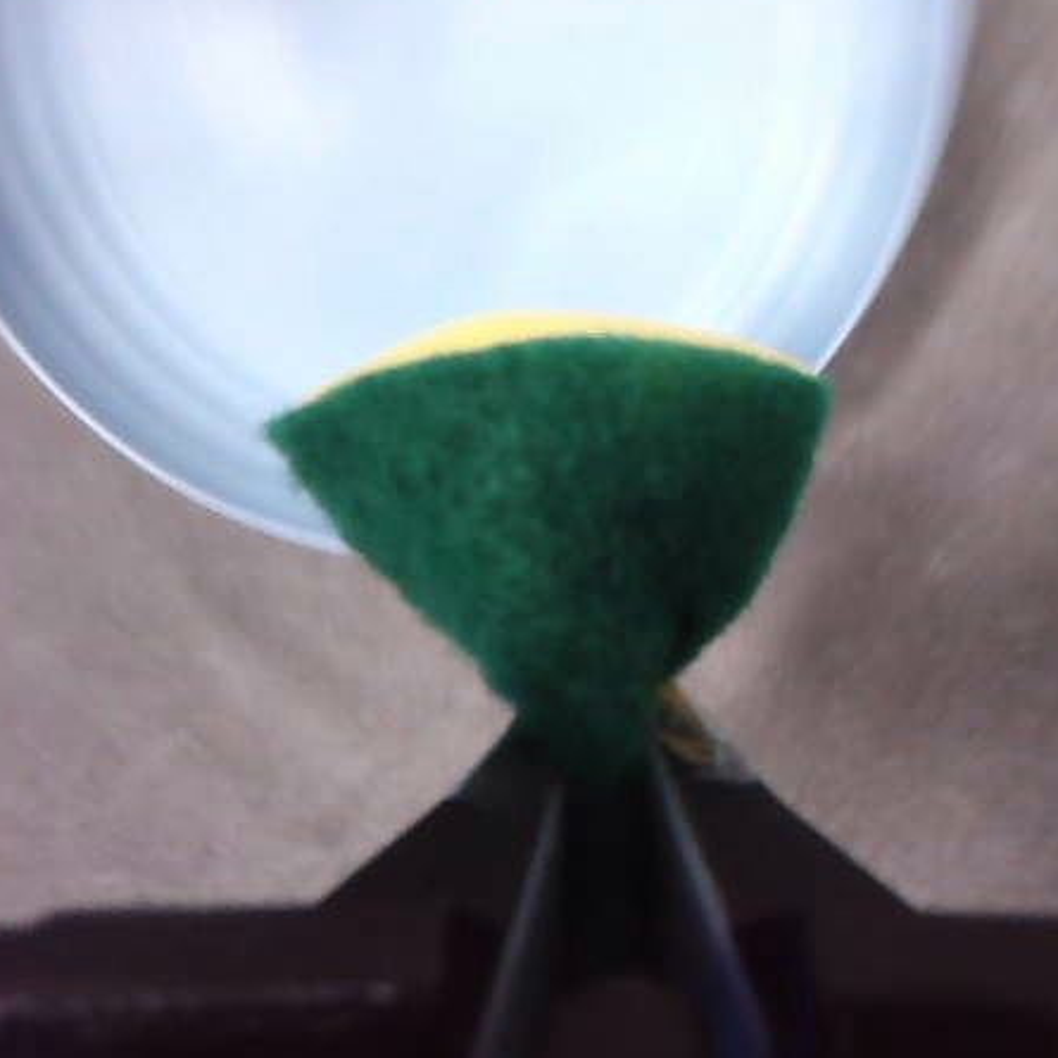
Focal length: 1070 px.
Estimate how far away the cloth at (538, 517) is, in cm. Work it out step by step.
Physical size ≈ 4.3 cm
Opposite edges: (429, 620), (728, 340)
Size in pixels = sqrt((728 - 429)^2 + (620 - 340)^2) = 410 px
Distance = focal length * physical size / size in pixels = 1070 * 4.3 / 410 = 11.2 cm
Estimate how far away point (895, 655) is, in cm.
26.0
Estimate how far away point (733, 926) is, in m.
0.074
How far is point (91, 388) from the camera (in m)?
0.255
